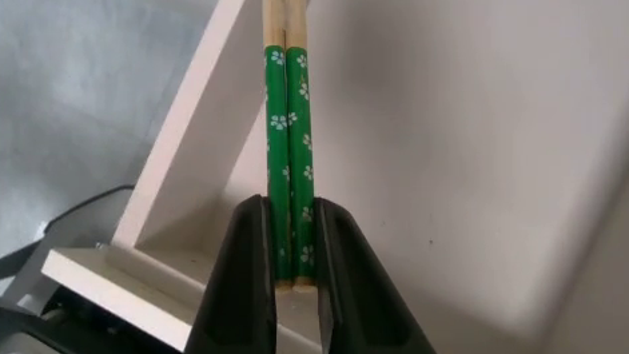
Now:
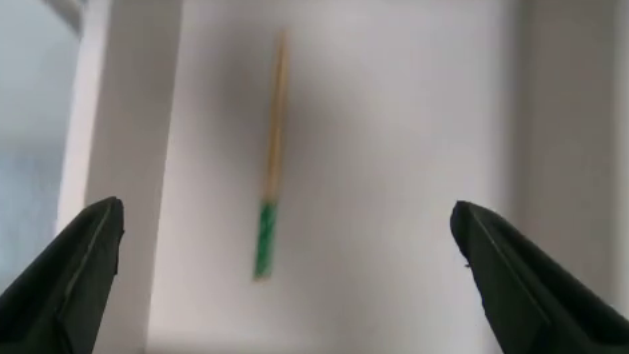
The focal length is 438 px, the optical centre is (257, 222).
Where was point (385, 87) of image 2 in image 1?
[535, 20]
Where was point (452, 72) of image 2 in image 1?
[611, 24]
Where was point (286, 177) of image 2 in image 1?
[403, 80]
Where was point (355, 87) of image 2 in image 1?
[505, 12]
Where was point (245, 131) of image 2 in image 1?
[380, 24]
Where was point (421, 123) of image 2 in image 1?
[556, 67]
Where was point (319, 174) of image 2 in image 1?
[436, 87]
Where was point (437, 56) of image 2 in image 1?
[603, 3]
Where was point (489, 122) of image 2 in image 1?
[628, 86]
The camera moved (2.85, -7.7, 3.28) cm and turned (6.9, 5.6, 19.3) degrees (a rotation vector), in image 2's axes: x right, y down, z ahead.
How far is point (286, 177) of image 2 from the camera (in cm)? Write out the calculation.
Match in image 1: (403, 80)
Lens distortion: small
Without the rotation = (403, 80) rotated by (-6.9, -5.6, -19.3) degrees = (310, 107)
Disparity in y = 107 - 177 = -70 px
Pixels from centre = 107 - 222 = -115 px
Depth = (focal length * move down - pixels from centre * move ahead) / disparity = (438 * (-7.7) - (-115) * 3.28) / (-70) = (-3372.6 - (-377.2)) / (-70) = -2995.4 / (-70) = 42.8 cm
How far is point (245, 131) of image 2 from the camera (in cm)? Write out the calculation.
Match in image 1: (380, 24)
Lens distortion: small
Without the rotation = (380, 24) rotated by (-6.9, -5.6, -19.3) degrees = (272, 66)
Disparity in y = 66 - 131 = -65 px
Pixels from centre = 66 - 222 = -156 px
Depth = (focal length * move down - pixels from centre * move ahead) / disparity = (438 * (-7.7) - (-156) * 3.28) / (-65) = (-3372.6 - (-511.68)) / (-65) = -2860.92 / (-65) = 44.0 cm
